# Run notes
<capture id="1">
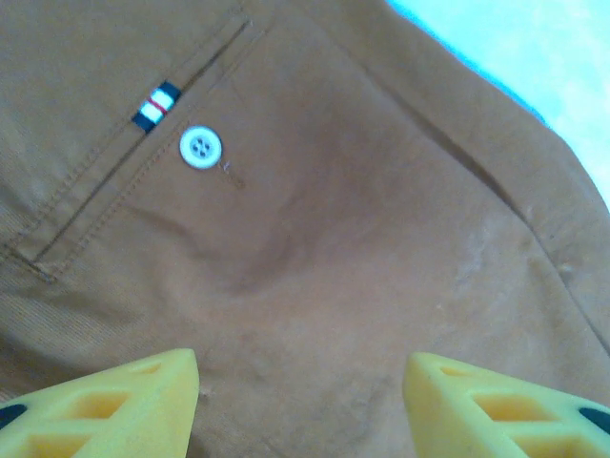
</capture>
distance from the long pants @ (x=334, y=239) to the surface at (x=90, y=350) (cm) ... 10.4
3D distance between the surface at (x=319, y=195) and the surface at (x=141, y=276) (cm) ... 8.0
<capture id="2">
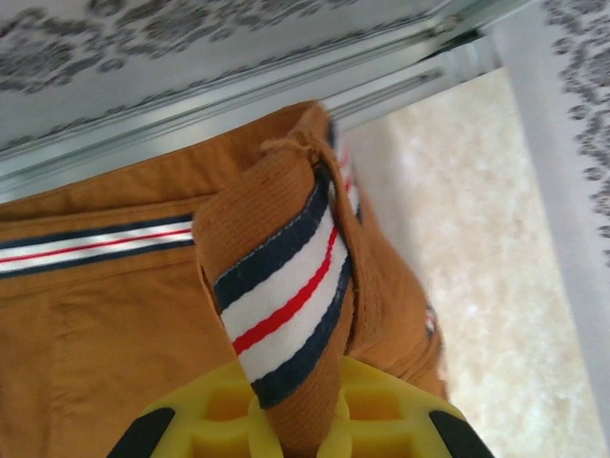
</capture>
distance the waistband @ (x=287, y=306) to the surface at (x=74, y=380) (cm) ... 20.5
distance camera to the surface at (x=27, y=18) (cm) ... 12.0
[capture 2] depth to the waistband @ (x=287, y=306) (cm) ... 6.3
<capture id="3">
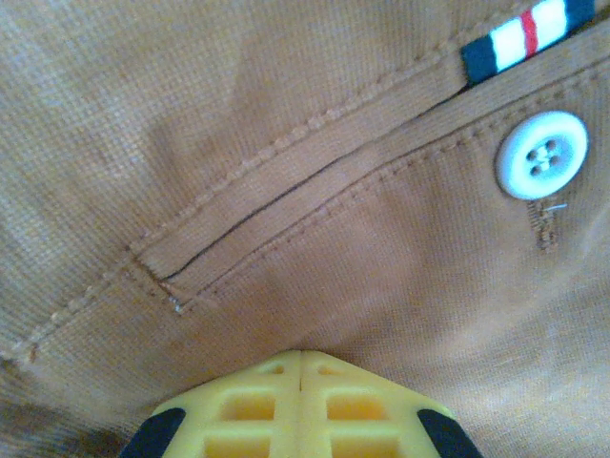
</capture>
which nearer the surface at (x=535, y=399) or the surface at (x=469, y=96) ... surface at (x=469, y=96)
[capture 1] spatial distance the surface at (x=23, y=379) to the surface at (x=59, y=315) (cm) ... 2.5
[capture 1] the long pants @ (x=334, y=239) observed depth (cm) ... 16.9
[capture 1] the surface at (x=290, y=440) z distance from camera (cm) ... 15.9
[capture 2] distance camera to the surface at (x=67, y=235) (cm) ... 20.5
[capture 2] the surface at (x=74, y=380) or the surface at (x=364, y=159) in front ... surface at (x=74, y=380)
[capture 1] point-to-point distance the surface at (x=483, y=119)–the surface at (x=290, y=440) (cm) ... 19.0
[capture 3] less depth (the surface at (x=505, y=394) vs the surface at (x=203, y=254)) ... surface at (x=203, y=254)
